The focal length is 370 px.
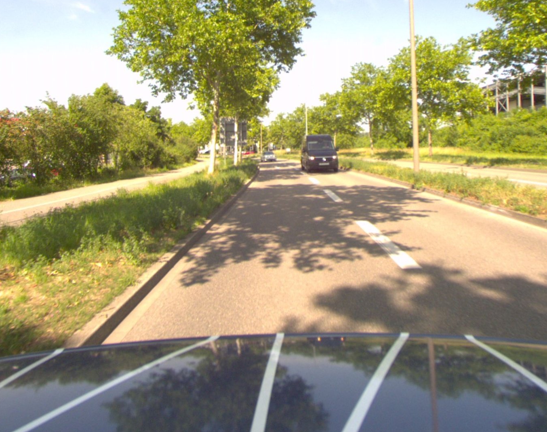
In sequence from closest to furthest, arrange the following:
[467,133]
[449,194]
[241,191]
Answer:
[449,194]
[241,191]
[467,133]

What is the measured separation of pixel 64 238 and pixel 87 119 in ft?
53.1

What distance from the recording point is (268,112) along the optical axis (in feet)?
150

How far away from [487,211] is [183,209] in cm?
671

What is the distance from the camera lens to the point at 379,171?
18850 mm

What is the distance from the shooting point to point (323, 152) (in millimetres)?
24270

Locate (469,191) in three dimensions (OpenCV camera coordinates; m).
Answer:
(5.09, -0.66, 9.46)

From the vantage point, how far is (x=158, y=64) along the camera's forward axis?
1724cm

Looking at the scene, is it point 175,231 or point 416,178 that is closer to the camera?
point 175,231

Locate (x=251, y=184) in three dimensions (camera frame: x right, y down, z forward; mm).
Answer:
(-1044, -1535, 17578)

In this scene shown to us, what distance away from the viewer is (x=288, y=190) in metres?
14.9

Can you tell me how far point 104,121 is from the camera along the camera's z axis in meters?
20.6

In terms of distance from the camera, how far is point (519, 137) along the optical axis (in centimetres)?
4019

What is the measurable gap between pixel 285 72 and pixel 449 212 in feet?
48.7

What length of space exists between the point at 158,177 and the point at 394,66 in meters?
22.5

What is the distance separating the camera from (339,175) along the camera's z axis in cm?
2098

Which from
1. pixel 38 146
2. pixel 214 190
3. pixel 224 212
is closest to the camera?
pixel 224 212

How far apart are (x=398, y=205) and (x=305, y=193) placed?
13.2ft

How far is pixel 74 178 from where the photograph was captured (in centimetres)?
2042

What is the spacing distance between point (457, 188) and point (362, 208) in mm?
2731

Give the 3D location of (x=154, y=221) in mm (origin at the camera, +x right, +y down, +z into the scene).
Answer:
(-2257, 59, 7169)

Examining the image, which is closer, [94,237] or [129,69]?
[94,237]

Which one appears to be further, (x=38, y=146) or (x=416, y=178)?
(x=38, y=146)
